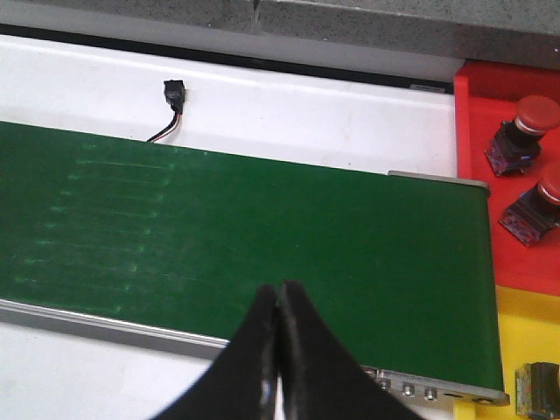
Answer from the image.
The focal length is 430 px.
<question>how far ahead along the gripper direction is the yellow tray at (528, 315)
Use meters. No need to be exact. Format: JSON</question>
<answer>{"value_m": 0.19}</answer>
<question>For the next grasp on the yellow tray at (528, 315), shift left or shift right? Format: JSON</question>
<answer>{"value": "right"}</answer>
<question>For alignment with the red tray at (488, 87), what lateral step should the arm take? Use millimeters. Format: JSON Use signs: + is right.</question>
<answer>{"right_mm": 217}</answer>
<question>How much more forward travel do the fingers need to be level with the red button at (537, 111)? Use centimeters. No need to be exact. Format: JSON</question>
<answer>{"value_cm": 27}</answer>
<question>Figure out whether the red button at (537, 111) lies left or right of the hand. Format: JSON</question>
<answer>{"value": "right"}</answer>
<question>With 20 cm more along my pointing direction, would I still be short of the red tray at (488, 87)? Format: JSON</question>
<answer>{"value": true}</answer>
